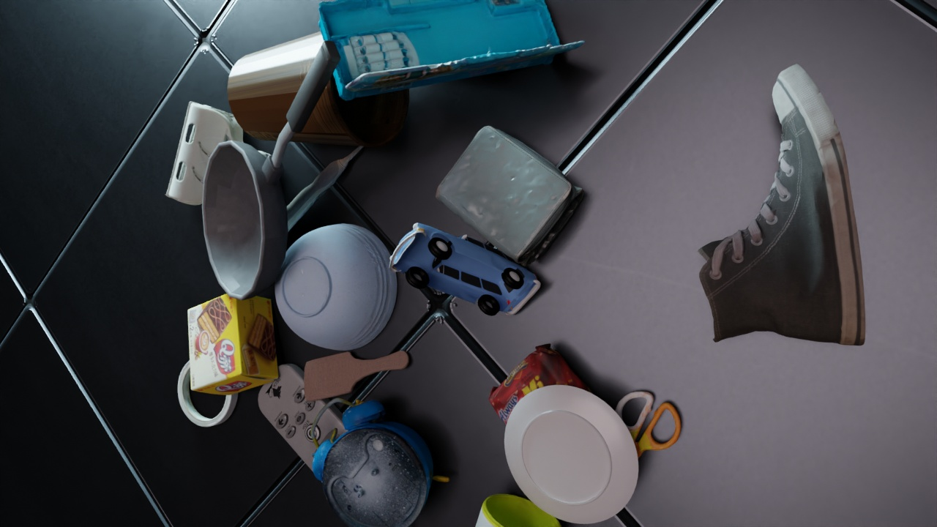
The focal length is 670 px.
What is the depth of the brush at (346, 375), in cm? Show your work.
Edges: (303, 383), (409, 357)
Real span across the line of sight ≈ 12.6 cm
Apparent span = √((409 - 303)² + (383 - 357)²) = 109 px
Distance = focal length × real span / apparent span = 670 × 12.6 / 109 = 77.4 cm
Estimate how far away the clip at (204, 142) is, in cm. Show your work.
Edges: (217, 108), (192, 205)
Real span across the line of sight ≈ 12.5 cm
Apparent span = √((217 - 192)² + (205 - 108)²) = 100 px
Distance = focal length × real span / apparent span = 670 × 12.5 / 100 = 83.8 cm
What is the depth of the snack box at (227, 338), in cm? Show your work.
Edges: (224, 294), (224, 395)
Real span across the line of sight ≈ 12.3 cm
Apparent span = 395 - 294 = 101 px
Distance = focal length × real span / apparent span = 670 × 12.3 / 101 = 81.6 cm
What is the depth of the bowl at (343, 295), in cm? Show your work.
Edges: (336, 223), (335, 351)
Real span across the line of sight ≈ 14.5 cm
Apparent span = √((336 - 335)² + (351 - 223)²) = 128 px
Distance = focal length × real span / apparent span = 670 × 14.5 / 128 = 75.9 cm
